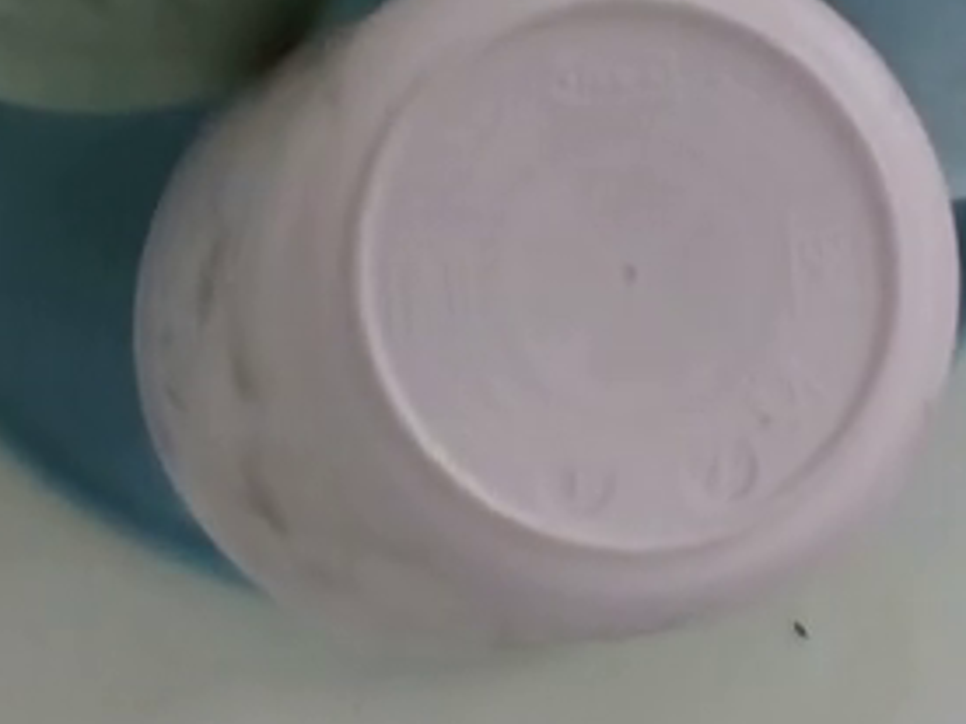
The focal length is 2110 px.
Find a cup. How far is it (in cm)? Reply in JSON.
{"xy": [547, 306], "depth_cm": 18.9}
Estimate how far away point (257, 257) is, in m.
0.198
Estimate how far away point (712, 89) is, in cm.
19.2
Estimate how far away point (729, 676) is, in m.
0.334
